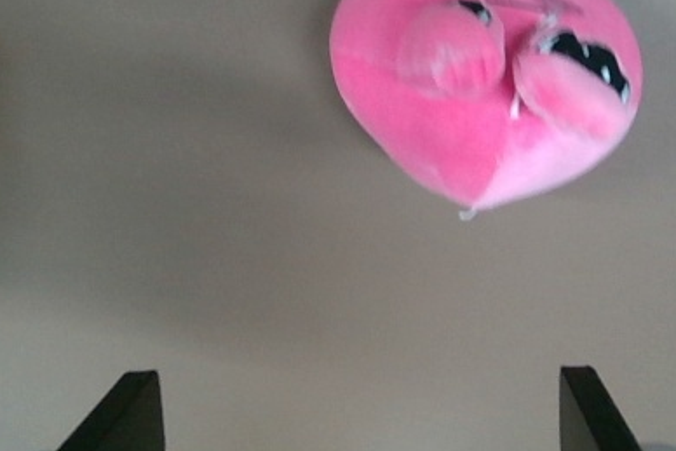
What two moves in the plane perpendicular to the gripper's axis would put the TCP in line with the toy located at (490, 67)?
0.048 m to the right, then 0.074 m up
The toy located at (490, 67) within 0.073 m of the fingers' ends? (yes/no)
no
